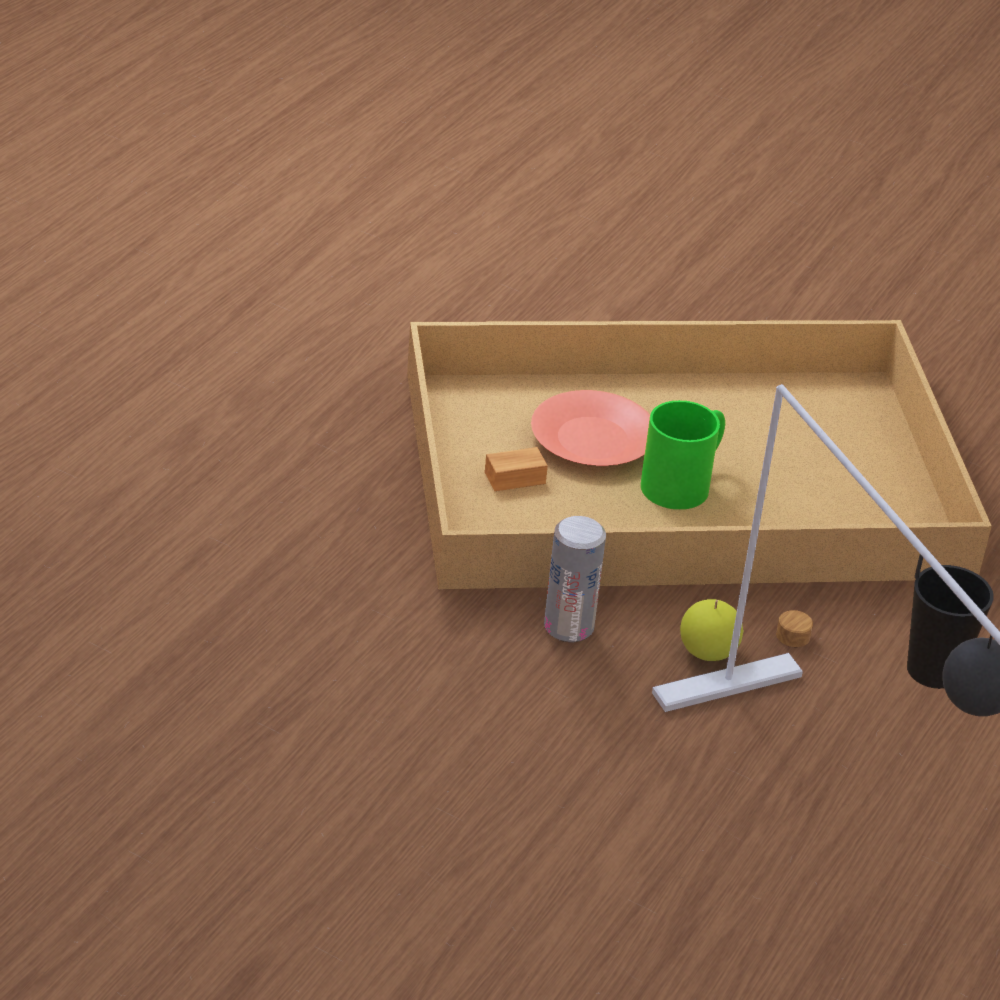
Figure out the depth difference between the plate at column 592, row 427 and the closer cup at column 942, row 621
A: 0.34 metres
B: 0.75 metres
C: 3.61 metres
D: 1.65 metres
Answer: B
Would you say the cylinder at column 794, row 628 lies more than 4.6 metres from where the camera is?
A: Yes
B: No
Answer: B
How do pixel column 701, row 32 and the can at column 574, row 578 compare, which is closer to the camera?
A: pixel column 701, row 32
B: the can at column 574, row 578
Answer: B
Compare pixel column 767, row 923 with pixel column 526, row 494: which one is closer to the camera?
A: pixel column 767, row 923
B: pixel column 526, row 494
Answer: A
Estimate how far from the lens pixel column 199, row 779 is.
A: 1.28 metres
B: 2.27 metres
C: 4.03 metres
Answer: B
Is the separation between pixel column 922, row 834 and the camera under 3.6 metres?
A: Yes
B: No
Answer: A
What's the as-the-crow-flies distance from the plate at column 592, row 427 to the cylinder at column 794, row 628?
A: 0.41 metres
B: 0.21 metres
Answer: A
